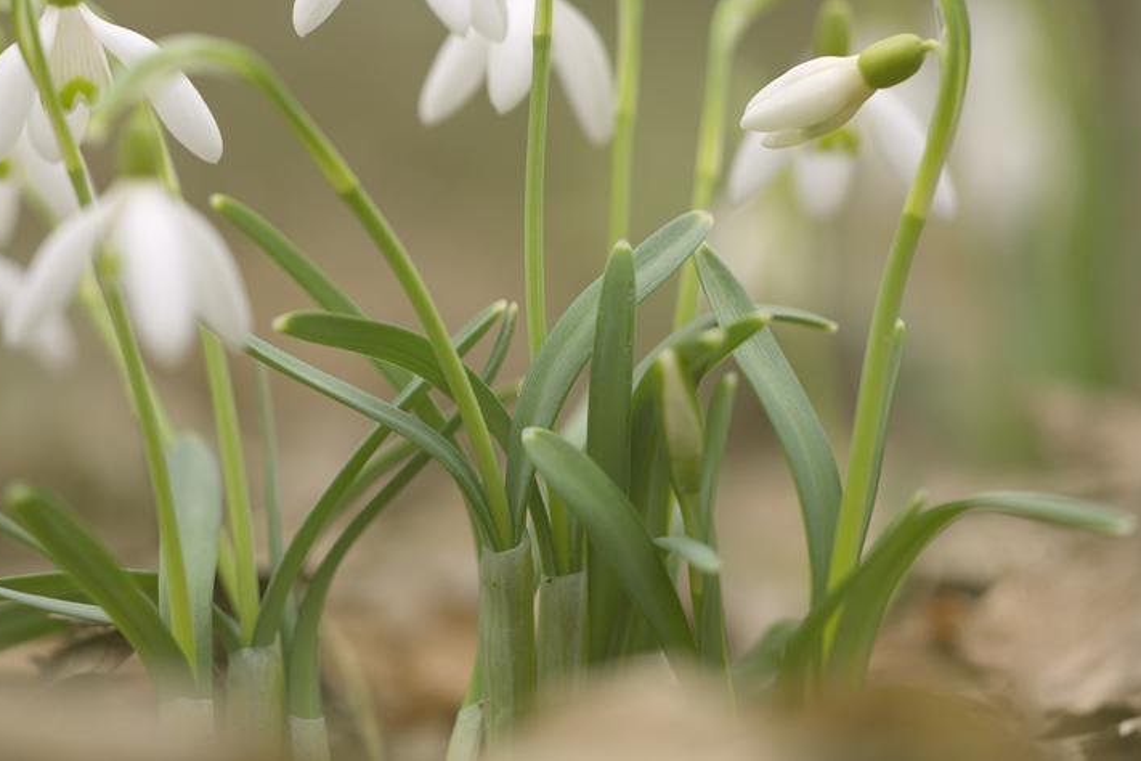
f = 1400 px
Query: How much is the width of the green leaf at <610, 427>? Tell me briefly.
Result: Maybe 0.5 centimetres.
